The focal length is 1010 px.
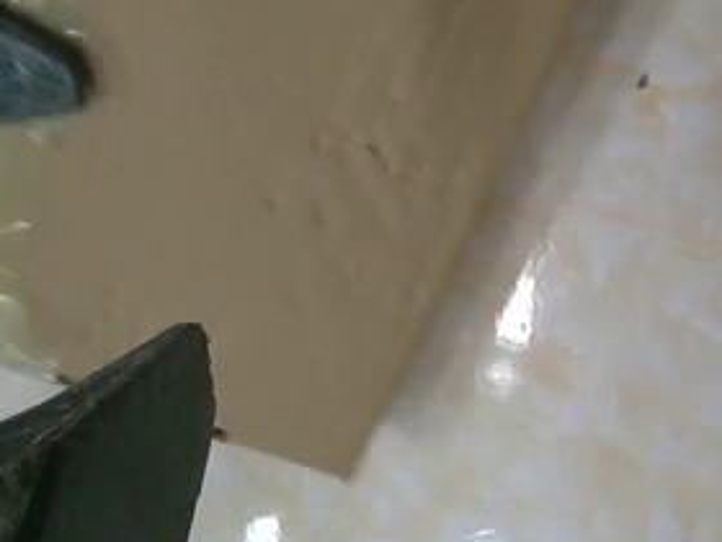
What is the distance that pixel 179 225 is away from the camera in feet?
0.901

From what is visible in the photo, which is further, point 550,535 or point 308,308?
point 550,535

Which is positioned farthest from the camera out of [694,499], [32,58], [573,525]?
[573,525]

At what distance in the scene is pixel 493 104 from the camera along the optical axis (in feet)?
0.811

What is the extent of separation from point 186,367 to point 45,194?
14.8cm

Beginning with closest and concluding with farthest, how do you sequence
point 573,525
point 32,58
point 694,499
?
point 32,58
point 694,499
point 573,525

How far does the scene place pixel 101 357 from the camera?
11.55 inches

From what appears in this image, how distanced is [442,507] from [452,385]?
0.139 feet

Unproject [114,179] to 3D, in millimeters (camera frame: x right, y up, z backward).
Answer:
(-62, 24, -271)

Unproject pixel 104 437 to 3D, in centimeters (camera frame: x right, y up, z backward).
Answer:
(-2.7, -1.8, -11.4)

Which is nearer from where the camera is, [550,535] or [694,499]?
[694,499]

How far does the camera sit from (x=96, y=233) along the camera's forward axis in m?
0.278

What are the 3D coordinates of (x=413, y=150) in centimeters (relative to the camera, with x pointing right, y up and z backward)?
(1.4, 3.0, -25.7)

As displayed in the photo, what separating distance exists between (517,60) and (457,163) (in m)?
0.031

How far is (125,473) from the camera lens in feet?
0.392

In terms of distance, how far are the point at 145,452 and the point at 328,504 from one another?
24.2cm

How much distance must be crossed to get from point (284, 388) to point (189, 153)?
7.1cm

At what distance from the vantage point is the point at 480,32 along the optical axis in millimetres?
240

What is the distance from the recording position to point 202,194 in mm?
270

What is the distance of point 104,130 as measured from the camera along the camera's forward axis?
0.266 meters

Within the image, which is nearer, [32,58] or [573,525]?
[32,58]

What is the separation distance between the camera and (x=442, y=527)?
0.329 m

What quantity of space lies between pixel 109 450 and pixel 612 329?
7.23 inches
